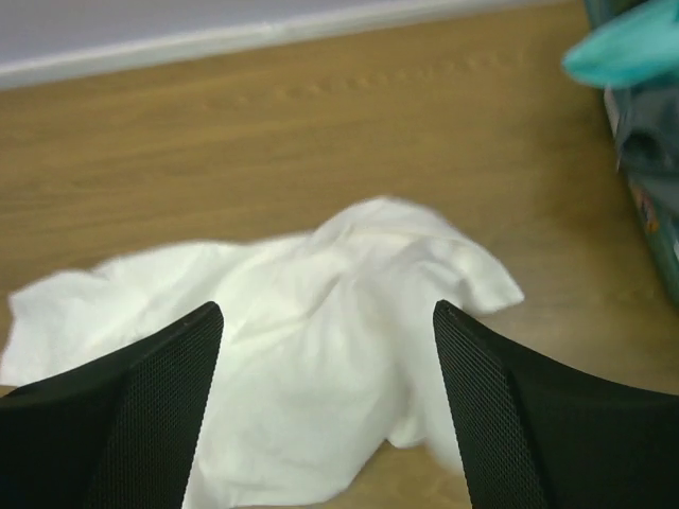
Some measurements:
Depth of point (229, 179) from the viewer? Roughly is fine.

0.44 m

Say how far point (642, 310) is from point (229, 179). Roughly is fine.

0.40 m

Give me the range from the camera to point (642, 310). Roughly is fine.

0.34 m

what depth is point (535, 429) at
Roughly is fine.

0.07 m

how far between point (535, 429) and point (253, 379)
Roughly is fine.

0.35 m

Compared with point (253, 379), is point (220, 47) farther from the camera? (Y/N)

Y

